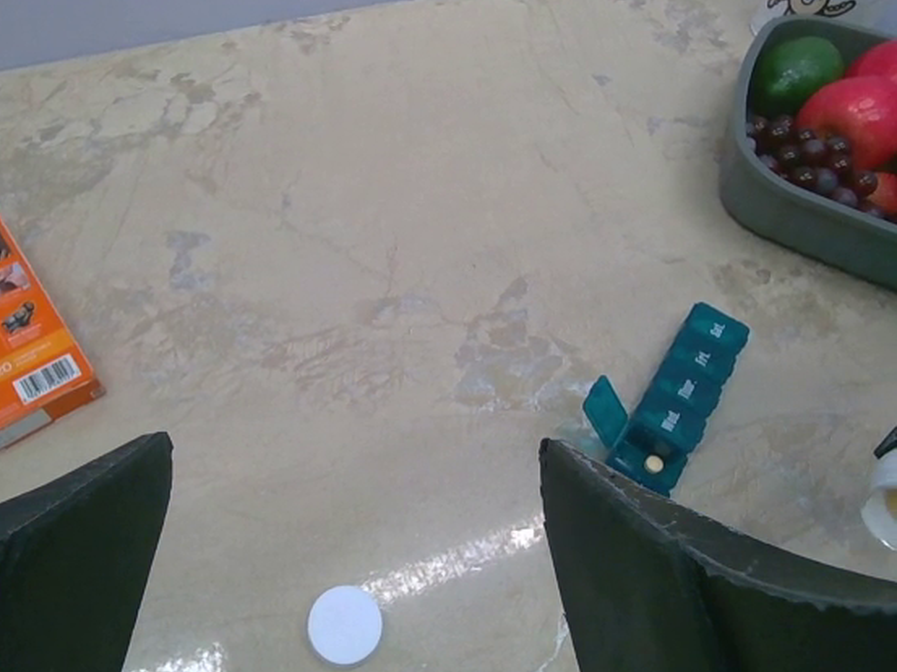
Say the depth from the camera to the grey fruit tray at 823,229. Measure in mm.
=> 457 mm
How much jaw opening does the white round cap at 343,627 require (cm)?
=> 3.8 cm
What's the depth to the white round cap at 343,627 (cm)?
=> 32.5 cm
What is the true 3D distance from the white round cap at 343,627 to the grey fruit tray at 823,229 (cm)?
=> 43.2 cm
